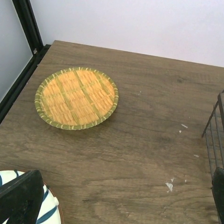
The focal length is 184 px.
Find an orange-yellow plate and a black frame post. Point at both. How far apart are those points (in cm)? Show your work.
Orange-yellow plate: at (76, 98), depth ≈ 41.6 cm
Black frame post: at (26, 28), depth ≈ 50.1 cm
Offset across the image ≈ 26.0 cm
Depth offset = 50.1 − 41.6 = 8.5 cm
Distance = √(offset across the image² + depth offset²) = √(26.0² + 8.5²) = 27.4 cm
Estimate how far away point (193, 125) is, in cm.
41.1
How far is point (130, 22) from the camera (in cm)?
47.6
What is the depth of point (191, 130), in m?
0.402
